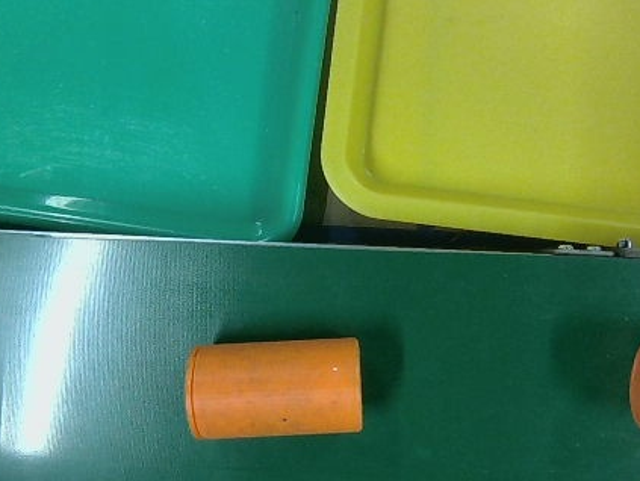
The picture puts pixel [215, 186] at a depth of 43 cm.
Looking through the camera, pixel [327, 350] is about 33 cm away.
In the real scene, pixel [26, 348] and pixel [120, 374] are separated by 5 cm, point to point.
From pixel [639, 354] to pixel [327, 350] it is 15 cm.
